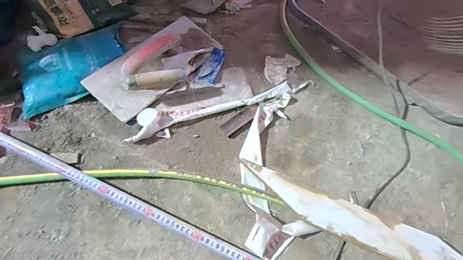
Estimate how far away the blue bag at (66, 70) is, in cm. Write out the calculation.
Endpoints: (20, 79), (127, 48)
True span ≈ 26.2 cm
Span in the image = √((127 − 20)² + (79 − 48)²) = 111 px
Focal length ≈ 270 px
Distance = focal length × true span / span in the image = 270 × 26.2 / 111 = 63.7 cm
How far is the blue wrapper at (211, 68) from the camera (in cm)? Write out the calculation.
Endpoints: (220, 49), (202, 84)
True span ≈ 10.0 cm
Span in the image = √((220 − 202)² + (84 − 49)²) = 39 px
Distance = focal length × true span / span in the image = 270 × 10.0 / 39 = 69.2 cm
